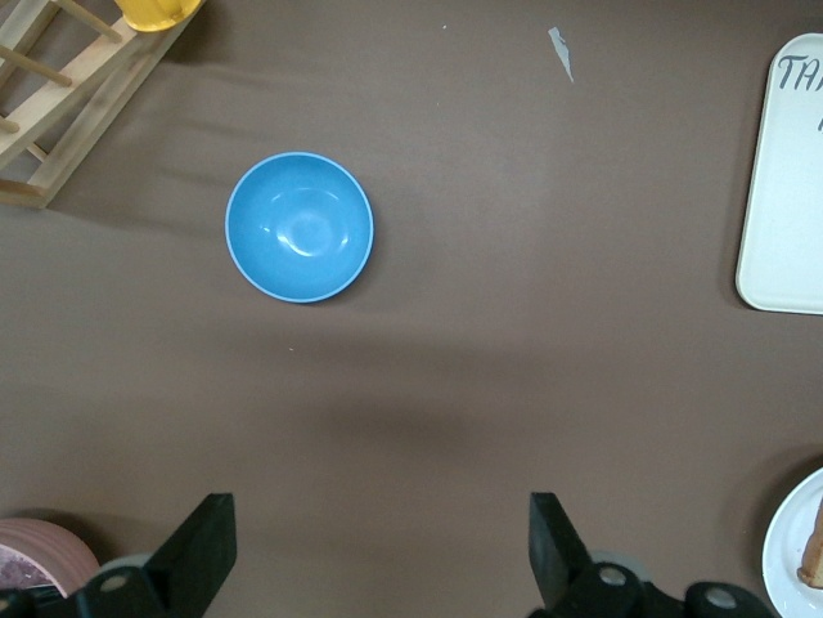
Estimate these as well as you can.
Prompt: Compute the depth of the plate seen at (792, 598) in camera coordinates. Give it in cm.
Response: 53.8 cm

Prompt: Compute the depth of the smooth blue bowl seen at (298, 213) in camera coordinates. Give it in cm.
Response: 48.3 cm

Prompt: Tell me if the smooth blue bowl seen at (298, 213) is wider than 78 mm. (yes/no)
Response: yes

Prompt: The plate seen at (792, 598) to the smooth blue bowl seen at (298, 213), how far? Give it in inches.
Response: 26.1 in

